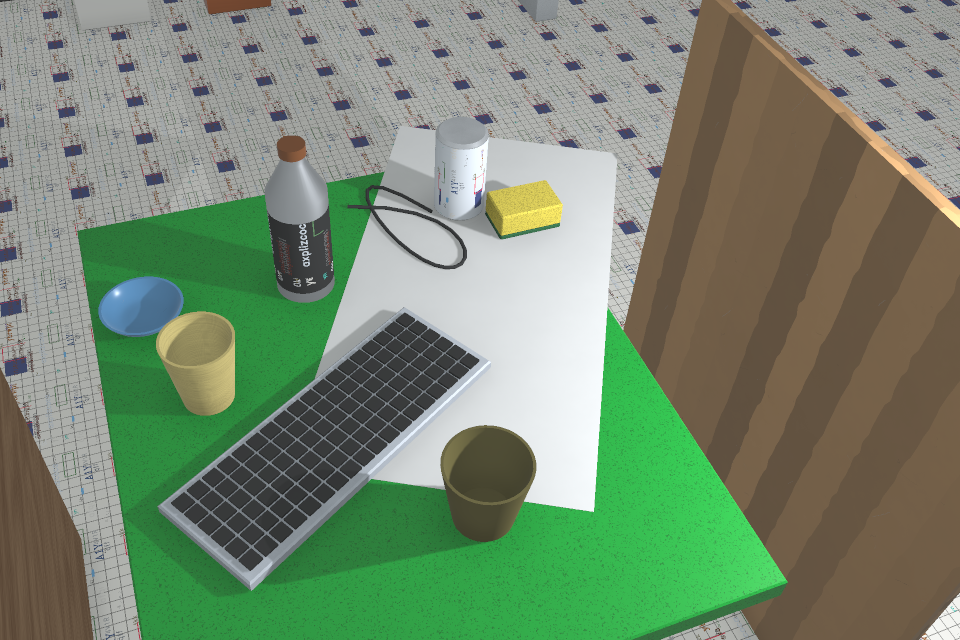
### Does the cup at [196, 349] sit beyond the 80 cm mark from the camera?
Yes.

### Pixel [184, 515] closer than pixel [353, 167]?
Yes.

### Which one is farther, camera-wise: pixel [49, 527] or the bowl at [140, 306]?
Pixel [49, 527].

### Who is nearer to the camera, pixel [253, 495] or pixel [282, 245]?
Pixel [253, 495].

